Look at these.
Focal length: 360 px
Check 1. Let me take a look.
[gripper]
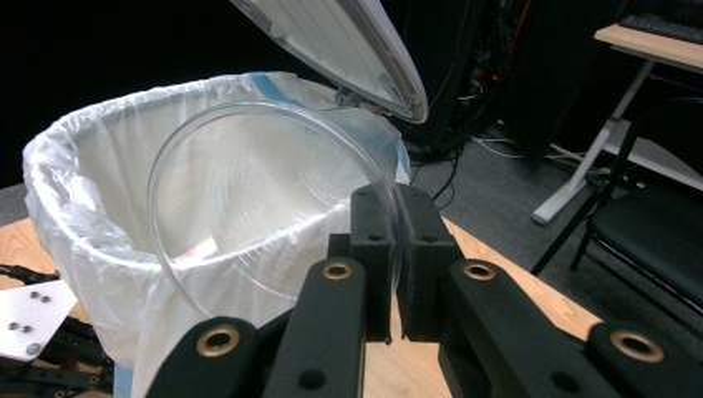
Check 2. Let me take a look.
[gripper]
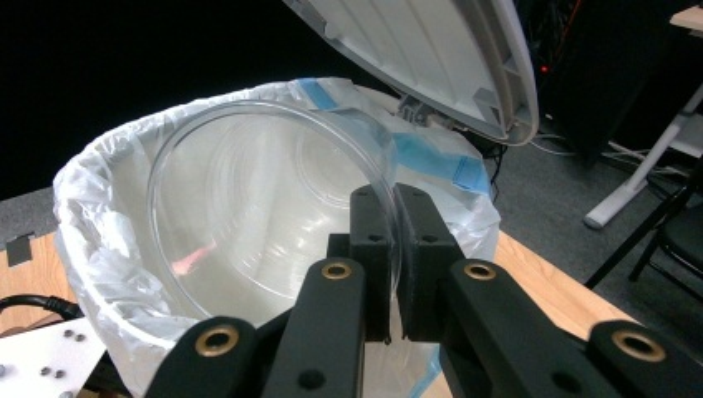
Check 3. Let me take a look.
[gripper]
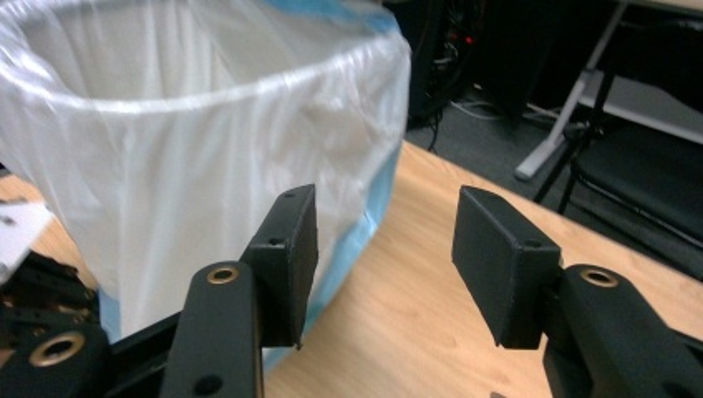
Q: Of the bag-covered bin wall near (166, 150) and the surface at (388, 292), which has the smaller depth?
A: bag-covered bin wall near (166, 150)
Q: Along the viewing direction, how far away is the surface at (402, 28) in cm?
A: 153.8
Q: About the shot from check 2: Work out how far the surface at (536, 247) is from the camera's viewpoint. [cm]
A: 132.9
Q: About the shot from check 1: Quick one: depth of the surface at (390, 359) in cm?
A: 38.0
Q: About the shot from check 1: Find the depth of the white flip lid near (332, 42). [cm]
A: 23.7
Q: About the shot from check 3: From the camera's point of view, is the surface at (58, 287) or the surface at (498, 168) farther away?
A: surface at (498, 168)
